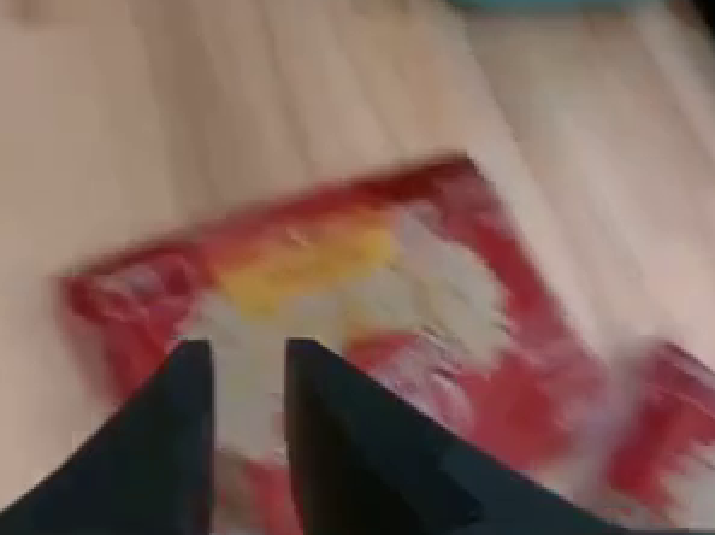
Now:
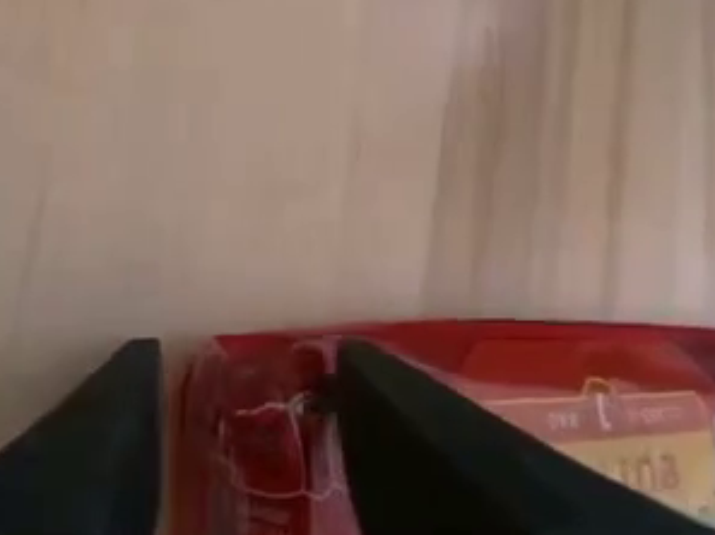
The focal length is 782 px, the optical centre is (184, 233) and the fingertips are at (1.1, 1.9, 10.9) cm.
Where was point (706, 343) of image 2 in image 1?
[382, 185]
